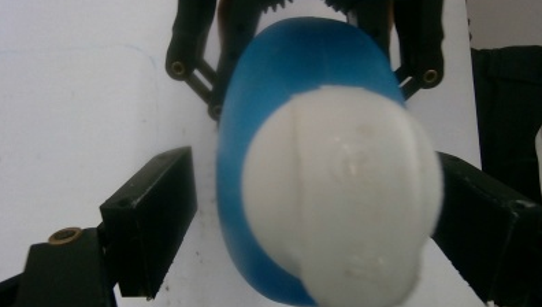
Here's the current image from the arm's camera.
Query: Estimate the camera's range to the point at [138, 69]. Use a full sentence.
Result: Measured from the camera, the point at [138, 69] is 28.6 centimetres away.
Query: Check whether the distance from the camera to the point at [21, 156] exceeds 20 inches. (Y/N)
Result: N
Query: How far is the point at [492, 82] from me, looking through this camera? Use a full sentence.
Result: The range from the camera to the point at [492, 82] is 37.9 centimetres.
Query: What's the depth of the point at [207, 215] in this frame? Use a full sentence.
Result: From the lens, the point at [207, 215] is about 27.3 centimetres away.
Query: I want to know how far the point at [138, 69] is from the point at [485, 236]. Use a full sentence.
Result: Measured point to point, the point at [138, 69] and the point at [485, 236] are 29.5 centimetres apart.
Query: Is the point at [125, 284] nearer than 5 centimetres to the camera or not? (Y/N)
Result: N
